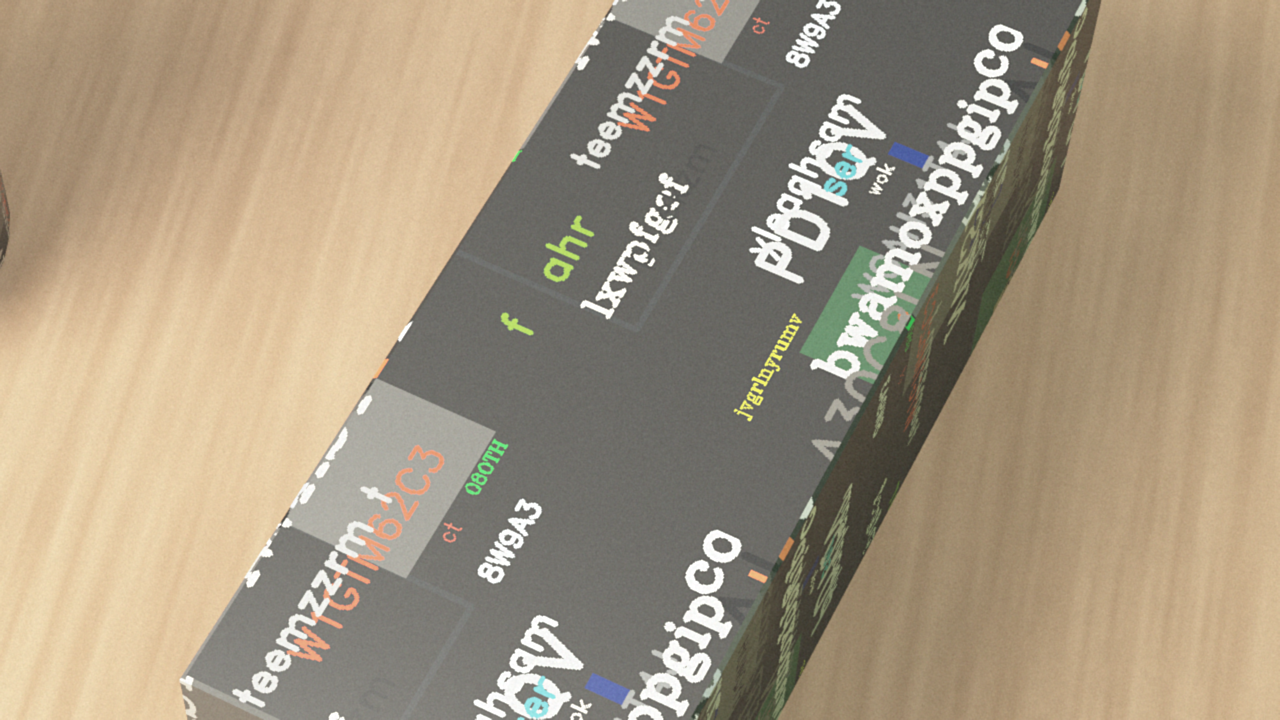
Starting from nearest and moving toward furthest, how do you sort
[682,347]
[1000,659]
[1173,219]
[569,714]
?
[569,714] < [682,347] < [1000,659] < [1173,219]

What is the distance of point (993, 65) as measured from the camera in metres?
0.591

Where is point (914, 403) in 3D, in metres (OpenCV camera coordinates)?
(0.048, 0.008, 0.601)

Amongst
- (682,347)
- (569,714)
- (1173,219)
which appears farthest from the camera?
(1173,219)

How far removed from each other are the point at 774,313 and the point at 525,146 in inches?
2.09

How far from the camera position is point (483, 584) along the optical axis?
21.03 inches

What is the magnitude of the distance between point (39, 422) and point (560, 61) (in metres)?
0.128

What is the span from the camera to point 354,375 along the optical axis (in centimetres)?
63.9

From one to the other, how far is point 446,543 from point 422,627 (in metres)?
0.015

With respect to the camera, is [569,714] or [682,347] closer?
[569,714]

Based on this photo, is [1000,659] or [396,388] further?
[1000,659]

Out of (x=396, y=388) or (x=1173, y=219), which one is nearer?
(x=396, y=388)

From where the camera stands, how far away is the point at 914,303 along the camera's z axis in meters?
0.564

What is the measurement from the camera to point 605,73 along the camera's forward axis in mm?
588

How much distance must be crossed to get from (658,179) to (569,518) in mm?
67

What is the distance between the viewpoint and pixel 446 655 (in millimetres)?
527

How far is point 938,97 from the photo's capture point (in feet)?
1.925

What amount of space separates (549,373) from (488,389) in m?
0.010

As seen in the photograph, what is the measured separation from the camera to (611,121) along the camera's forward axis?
58.2cm

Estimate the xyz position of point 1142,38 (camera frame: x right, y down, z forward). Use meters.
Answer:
(0.101, -0.064, 0.685)

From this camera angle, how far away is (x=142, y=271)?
65.0cm

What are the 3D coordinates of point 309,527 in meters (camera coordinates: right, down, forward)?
(-0.052, 0.026, 0.539)

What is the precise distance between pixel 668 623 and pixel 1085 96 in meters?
0.192
